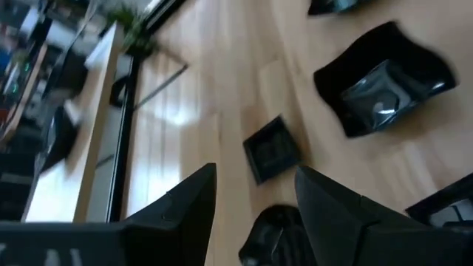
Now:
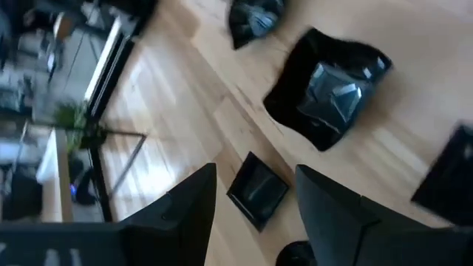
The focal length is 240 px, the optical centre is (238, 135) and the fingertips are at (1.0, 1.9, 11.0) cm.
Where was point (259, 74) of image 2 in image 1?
[320, 49]
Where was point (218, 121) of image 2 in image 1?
[261, 77]
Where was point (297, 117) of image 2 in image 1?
[337, 101]
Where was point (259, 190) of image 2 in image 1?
[272, 150]
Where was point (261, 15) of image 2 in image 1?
out of view
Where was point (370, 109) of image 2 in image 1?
[410, 120]
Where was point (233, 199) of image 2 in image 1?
[247, 150]
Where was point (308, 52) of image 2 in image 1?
[376, 46]
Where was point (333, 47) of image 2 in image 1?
[406, 49]
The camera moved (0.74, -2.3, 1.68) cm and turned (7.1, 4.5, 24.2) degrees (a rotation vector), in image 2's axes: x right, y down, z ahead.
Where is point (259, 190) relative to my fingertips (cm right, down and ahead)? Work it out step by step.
In image 1: (272, 150)
Lens distortion: small
Without the rotation = (272, 150) rotated by (-7.1, -4.5, -24.2) degrees = (263, 168)
Shift in y = 168 - 190 = -22 px
Pixels from centre = 168 - 135 = 33 px
Depth = (focal length · move down - pixels from centre · move ahead) / shift = (240 · (-2.3) - 33 · 1.68) / (-22) = (-552 - 55.44) / (-22) = -607.44 / (-22) = 27.6 cm
Right of the camera = (x - centre x) · depth / focal length = (259 - 238) · 27.6 / 240 = 2.4 cm
Down from the camera = (y - centre y) · depth / focal length = (190 - 135) · 27.6 / 240 = 6.3 cm
Offset = (right, down, depth) - fingertips = (2.4, 6.3, 27.6) - (1.0, 1.9, 11.0) = (1.4, 4.4, 16.6) cm
Between the fingers? no
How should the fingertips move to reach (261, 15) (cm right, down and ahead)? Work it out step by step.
In image 1: out of view, so can't triangulate
Estimated depth ≈ 29.0 cm
Right of the camera ≈ 2.9 cm
Down from the camera ≈ -14.6 cm
Offset = (right, down, depth) - fingertips = (2.9, -14.6, 29.0) - (1.0, 1.9, 11.0) = (1.9, -16.5, 18.0) cm
Between the fingers? no
